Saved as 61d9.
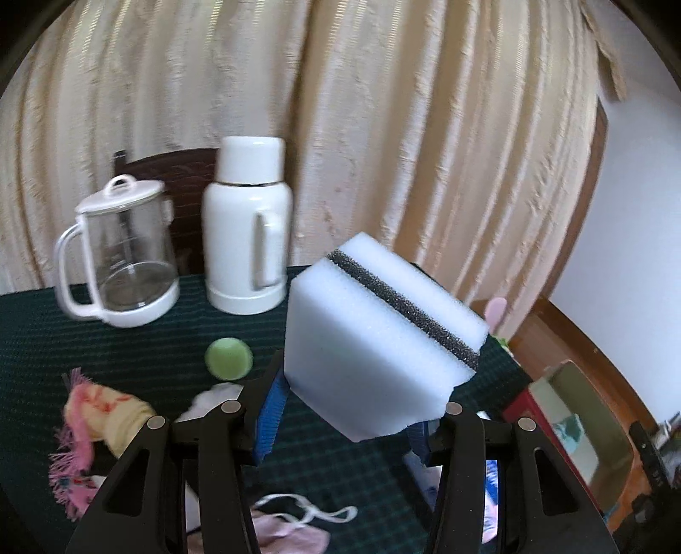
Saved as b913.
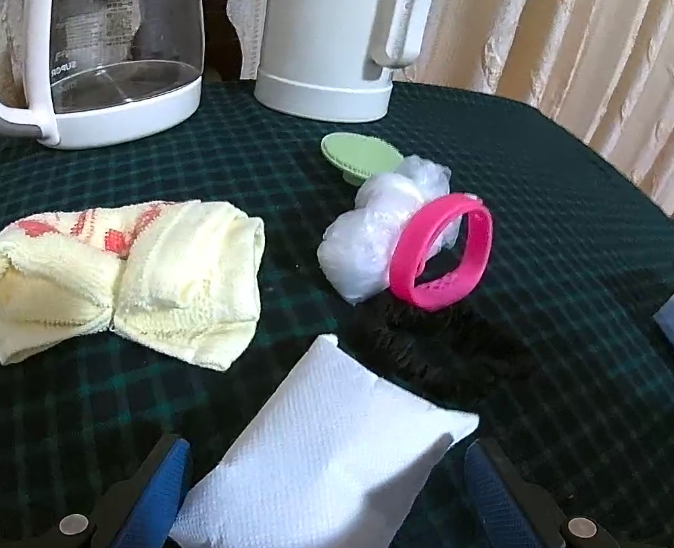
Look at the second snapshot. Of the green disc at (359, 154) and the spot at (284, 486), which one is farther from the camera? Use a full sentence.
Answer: Comparing the spot at (284, 486) with the green disc at (359, 154), the object at greater depth is the green disc at (359, 154).
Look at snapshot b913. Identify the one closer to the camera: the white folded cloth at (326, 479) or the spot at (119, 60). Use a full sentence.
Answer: Comparing the white folded cloth at (326, 479) and the spot at (119, 60), the smaller distance from the camera belongs to the white folded cloth at (326, 479).
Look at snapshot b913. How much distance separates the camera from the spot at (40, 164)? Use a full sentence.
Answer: The spot at (40, 164) sits 23.1 cm from the camera.
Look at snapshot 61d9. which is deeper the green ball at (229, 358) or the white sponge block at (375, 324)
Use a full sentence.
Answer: Between the green ball at (229, 358) and the white sponge block at (375, 324), the more distant from the lens is the green ball.
